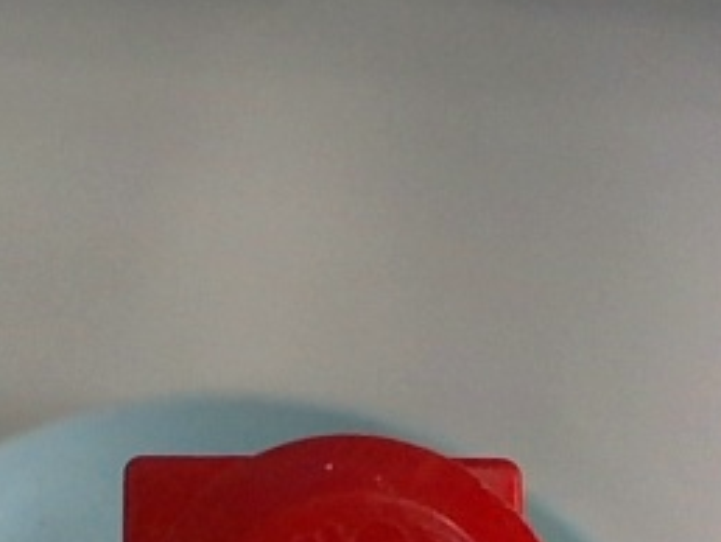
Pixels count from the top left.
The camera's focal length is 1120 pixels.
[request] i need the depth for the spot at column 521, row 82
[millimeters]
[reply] 324mm.
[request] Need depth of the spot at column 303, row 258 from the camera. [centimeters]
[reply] 28.2cm.
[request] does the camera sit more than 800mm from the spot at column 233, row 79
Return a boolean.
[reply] False
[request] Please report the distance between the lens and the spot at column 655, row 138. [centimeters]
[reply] 31.2cm.
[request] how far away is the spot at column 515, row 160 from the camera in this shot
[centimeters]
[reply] 30.5cm.
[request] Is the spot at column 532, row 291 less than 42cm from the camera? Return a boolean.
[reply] True
